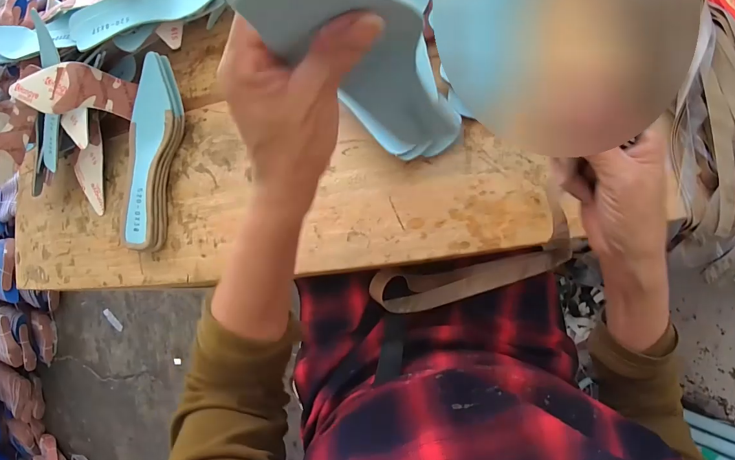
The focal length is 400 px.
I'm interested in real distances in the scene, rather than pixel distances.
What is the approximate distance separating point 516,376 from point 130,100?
56.3 centimetres

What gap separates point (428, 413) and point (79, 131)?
0.533m

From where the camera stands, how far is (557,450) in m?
0.176

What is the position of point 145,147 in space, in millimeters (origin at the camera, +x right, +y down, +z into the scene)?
(-297, -105, 463)

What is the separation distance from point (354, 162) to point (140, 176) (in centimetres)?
29.0

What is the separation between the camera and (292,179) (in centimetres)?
20.9

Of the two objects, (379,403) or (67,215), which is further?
(67,215)

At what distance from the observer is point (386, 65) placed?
0.223 metres

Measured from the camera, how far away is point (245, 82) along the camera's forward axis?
0.175 meters

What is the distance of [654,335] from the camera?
235 millimetres

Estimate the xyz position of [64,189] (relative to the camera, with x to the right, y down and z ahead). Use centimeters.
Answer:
(-52.2, -6.1, 53.4)

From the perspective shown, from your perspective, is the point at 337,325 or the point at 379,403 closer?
the point at 379,403

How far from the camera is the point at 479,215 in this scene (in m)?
0.419

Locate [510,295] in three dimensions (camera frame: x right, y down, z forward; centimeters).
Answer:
(18.1, 8.4, 47.8)

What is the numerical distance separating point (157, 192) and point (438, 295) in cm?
39.1

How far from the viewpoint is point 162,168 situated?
472 mm

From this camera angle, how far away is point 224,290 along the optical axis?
262mm

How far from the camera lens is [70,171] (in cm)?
54.0

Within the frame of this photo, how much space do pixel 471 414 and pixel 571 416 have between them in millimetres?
77

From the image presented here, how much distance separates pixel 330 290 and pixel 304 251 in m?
0.078
